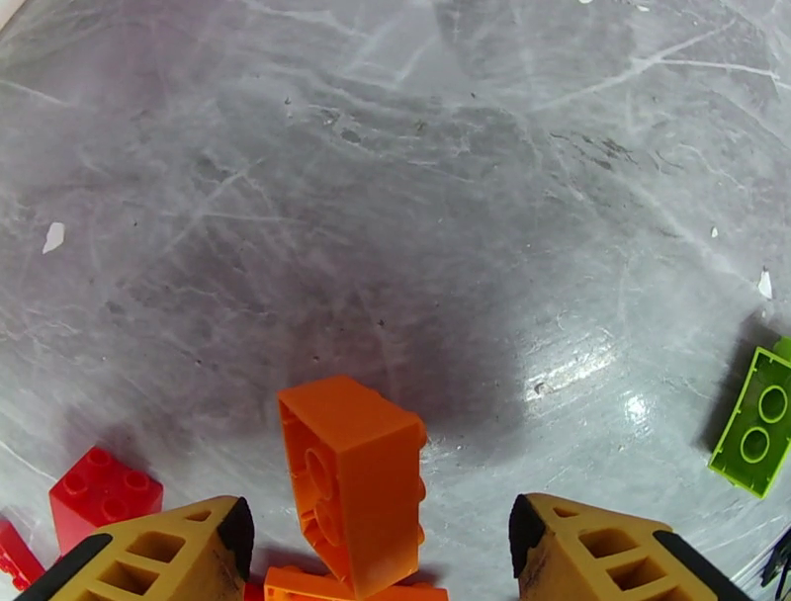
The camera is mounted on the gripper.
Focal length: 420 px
Scanning sideways across the image, starting from which edge, left or right, would the red lego at <100, 493> turn up sooner?
Answer: left
To crop away whatever lies beyond the red lego at <100, 493>, on the side opposite the orange lego at <352, 443>, which edge of the image would you trim, right or left?
Answer: left
